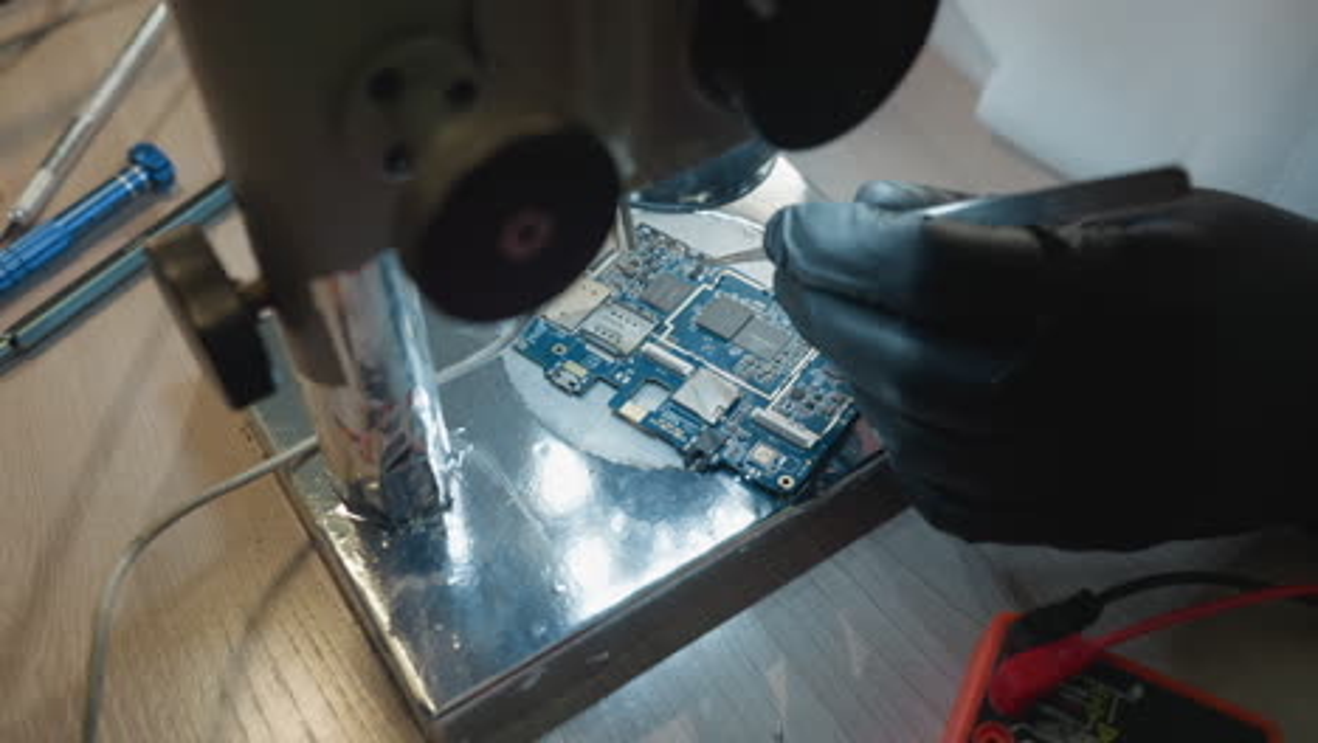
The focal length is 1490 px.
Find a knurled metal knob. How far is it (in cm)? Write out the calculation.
Pixel: (215, 313)
Endpoints: (170, 232), (260, 398)
Apparent size = √((260 − 170)² + (398 − 232)²) = 189 px
Real size ≈ 4.4 cm
Distance = focal length × real size / apparent size = 1490 × 4.4 / 189 = 34.7 cm
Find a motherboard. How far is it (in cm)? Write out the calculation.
Pixel: (694, 361)
Endpoints: (567, 291), (835, 440)
Apparent size = √((835 − 567)² + (440 − 291)²) = 307 px
Real size ≈ 10.4 cm
Distance = focal length × real size / apparent size = 1490 × 10.4 / 307 = 50.5 cm
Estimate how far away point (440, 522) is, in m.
0.47
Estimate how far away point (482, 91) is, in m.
0.33
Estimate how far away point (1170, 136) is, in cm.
59.4
